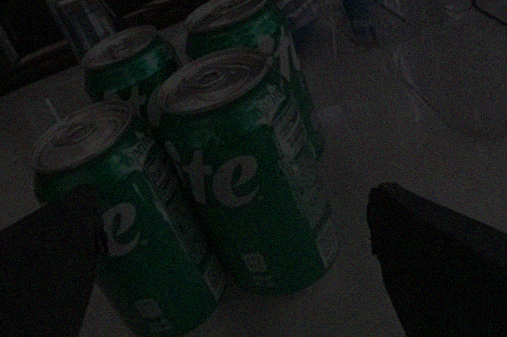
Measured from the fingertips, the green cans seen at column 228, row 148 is four inches away.
